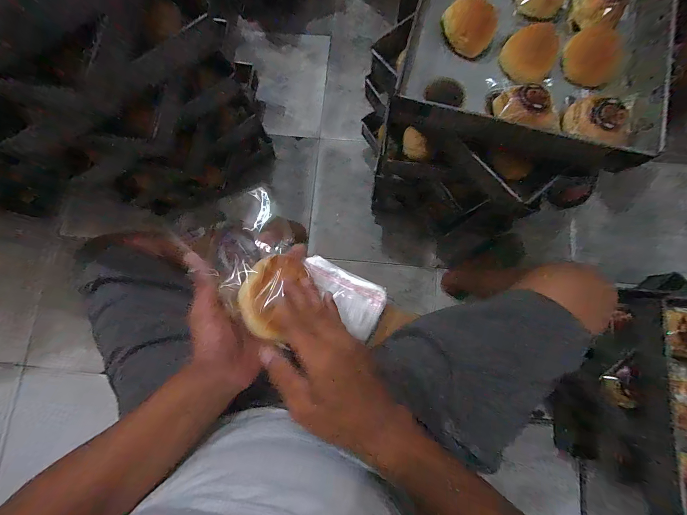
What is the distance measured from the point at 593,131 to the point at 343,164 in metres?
0.630

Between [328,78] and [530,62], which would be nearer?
[530,62]

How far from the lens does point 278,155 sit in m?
0.954

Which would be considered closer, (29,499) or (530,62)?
(29,499)

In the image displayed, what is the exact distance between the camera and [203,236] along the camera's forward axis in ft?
0.980

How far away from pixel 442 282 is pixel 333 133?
1.992ft

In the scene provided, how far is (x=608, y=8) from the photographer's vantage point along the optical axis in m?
0.508

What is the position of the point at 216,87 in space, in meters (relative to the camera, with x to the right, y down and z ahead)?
(-0.296, -0.395, 0.679)

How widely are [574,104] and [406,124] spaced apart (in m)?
0.298

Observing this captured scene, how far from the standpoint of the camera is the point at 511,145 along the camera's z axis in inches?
21.95

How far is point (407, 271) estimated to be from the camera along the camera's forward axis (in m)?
0.924

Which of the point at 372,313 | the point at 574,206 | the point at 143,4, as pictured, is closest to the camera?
the point at 372,313

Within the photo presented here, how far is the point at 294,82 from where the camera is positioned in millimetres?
1018

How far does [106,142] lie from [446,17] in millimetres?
701

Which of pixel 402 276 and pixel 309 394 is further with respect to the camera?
pixel 402 276

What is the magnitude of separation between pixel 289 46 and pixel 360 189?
1.949 feet

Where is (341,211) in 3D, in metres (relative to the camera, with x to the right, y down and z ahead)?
(-0.005, -0.146, 0.937)

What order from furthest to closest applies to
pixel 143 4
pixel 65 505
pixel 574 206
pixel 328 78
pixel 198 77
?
pixel 328 78
pixel 574 206
pixel 198 77
pixel 143 4
pixel 65 505

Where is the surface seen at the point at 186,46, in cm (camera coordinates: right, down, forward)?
(-31.7, -42.7, 59.0)

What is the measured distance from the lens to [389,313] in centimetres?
51.9

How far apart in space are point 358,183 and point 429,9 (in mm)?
453

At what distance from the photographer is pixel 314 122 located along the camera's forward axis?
3.257 ft

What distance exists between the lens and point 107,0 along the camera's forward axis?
18.30 inches
